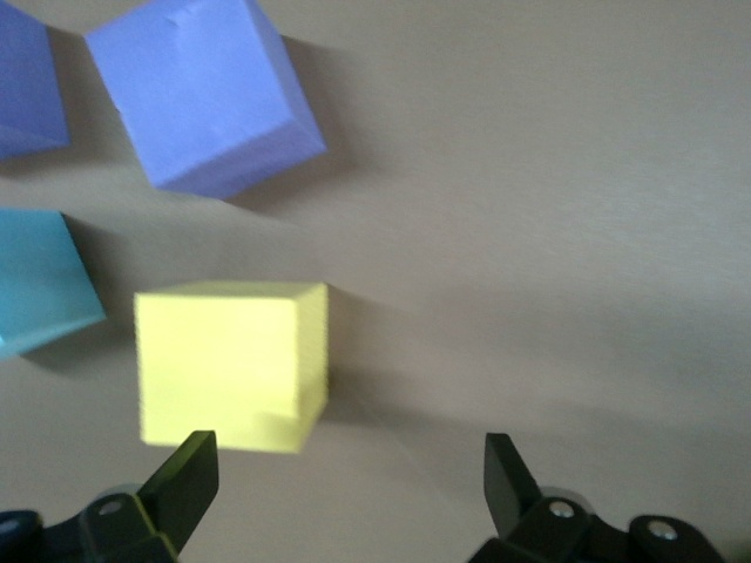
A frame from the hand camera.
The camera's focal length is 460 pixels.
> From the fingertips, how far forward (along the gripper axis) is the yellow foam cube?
0.8 centimeters
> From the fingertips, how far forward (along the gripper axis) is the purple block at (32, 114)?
5.7 centimeters
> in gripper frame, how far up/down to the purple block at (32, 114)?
13.8 centimeters up
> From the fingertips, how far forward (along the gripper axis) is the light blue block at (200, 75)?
0.8 centimeters
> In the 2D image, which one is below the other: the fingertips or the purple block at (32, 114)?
the fingertips
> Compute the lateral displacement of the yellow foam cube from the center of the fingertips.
4.4 centimeters left
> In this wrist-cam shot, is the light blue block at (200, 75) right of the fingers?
no
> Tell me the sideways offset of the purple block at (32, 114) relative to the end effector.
15.1 centimeters left
